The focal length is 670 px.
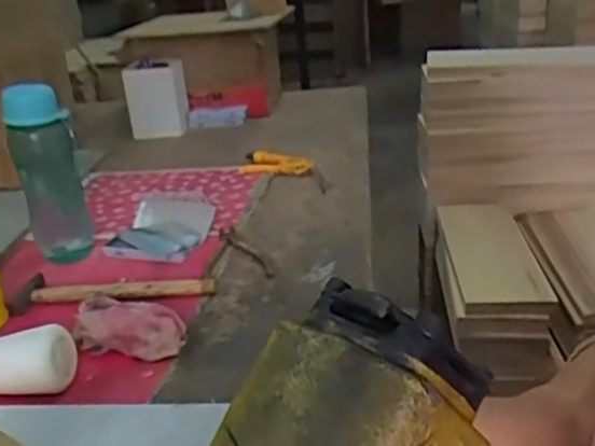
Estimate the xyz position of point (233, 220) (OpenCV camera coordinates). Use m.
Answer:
(-0.095, -0.004, 0.996)

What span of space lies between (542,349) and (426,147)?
1.117 feet

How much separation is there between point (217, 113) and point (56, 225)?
610mm

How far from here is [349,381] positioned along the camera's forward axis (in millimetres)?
177

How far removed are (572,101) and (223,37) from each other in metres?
0.780

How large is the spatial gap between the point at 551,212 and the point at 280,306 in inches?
19.01

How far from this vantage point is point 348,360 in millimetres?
181

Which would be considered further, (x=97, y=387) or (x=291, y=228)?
(x=291, y=228)

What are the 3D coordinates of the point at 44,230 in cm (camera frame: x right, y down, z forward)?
(-36.9, 1.0, 98.1)

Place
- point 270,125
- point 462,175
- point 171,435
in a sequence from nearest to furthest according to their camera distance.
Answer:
point 171,435 → point 462,175 → point 270,125

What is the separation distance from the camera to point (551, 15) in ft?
7.790

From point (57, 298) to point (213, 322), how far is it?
0.215 metres

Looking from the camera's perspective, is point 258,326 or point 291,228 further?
point 291,228

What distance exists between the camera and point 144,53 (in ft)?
4.855

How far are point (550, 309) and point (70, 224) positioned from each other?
0.678 meters

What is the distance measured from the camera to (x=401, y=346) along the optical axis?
0.596ft

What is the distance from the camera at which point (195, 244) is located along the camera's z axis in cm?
92.6

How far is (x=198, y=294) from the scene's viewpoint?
806 millimetres

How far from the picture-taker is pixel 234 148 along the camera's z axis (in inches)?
58.48

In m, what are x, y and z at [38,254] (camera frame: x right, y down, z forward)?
(-0.379, 0.046, 0.981)

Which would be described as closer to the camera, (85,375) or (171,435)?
(171,435)

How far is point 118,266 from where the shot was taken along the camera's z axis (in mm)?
910

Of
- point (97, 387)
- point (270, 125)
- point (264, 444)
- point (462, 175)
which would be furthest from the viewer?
point (270, 125)
